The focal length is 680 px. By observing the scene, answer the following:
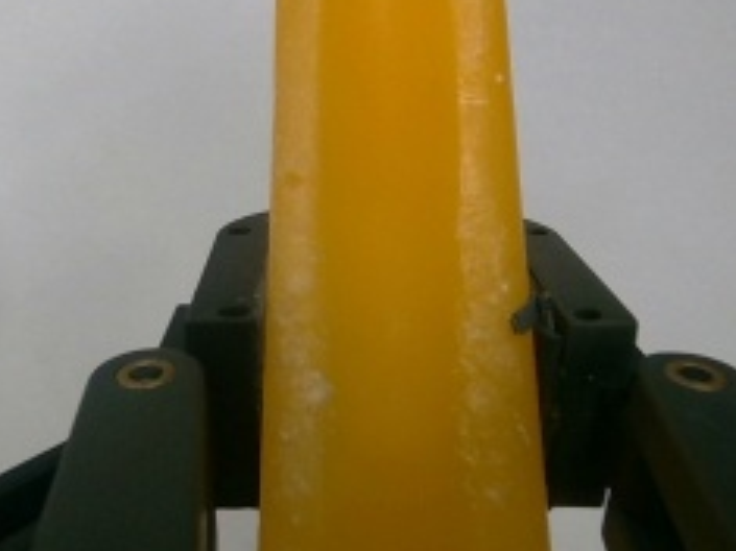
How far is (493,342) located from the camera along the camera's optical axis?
0.081 metres

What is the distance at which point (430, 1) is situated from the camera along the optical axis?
0.318 ft

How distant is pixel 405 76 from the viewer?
3.65 inches

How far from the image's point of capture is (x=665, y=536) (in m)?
0.073

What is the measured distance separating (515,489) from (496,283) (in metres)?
0.024

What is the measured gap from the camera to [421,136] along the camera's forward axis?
0.294 feet

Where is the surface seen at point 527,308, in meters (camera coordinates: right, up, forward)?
(0.019, -0.004, 0.084)

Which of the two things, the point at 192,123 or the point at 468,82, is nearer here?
the point at 468,82

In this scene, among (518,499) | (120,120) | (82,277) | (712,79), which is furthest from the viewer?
(712,79)

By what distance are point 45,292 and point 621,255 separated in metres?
0.198

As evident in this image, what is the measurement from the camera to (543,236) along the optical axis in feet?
0.341

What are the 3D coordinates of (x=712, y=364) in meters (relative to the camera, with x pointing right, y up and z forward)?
(0.039, -0.010, 0.079)

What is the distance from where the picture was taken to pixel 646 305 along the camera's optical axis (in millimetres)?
238

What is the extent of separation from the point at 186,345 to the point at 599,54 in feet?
0.786

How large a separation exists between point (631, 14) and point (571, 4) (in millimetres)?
24

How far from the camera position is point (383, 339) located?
0.264 feet

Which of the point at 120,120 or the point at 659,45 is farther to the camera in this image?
the point at 659,45

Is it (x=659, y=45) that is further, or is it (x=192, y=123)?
(x=659, y=45)

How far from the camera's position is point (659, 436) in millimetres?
69

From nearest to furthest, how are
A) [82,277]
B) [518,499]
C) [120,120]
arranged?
[518,499] < [82,277] < [120,120]

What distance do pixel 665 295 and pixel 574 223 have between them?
39mm

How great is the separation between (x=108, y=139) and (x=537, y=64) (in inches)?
6.46

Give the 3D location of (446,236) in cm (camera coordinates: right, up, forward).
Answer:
(1.0, 0.5, 8.5)
